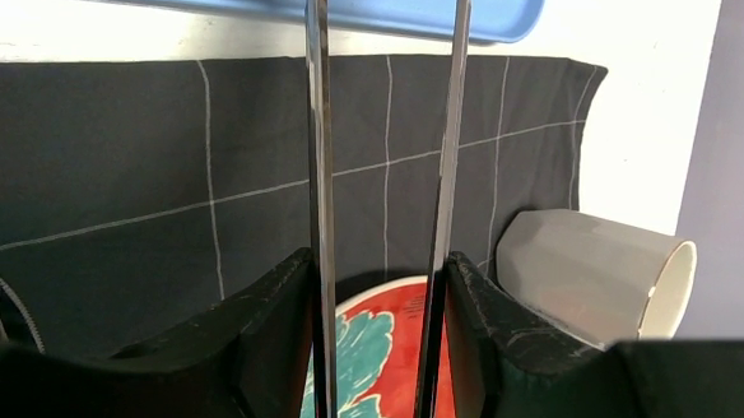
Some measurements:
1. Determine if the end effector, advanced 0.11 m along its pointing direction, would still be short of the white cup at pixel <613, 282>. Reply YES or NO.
NO
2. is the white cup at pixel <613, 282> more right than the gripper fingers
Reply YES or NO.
YES
